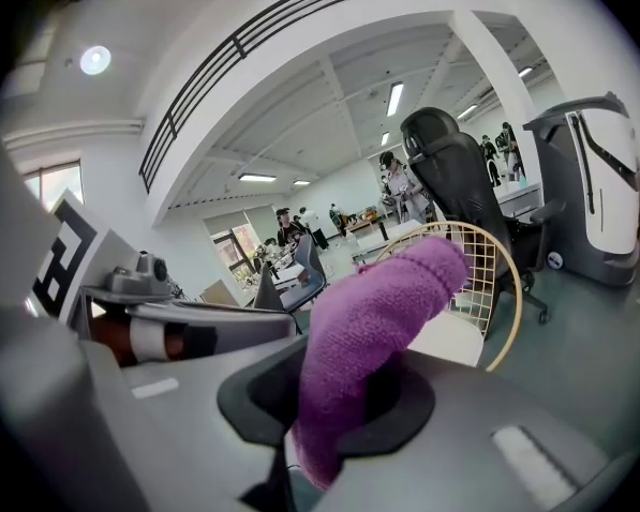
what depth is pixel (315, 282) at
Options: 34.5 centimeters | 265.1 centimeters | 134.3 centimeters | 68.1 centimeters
134.3 centimeters
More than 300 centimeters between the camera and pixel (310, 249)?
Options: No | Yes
No
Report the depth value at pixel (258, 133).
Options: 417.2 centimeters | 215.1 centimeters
215.1 centimeters
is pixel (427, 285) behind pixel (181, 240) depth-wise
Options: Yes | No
No
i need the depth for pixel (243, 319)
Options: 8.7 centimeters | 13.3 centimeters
8.7 centimeters
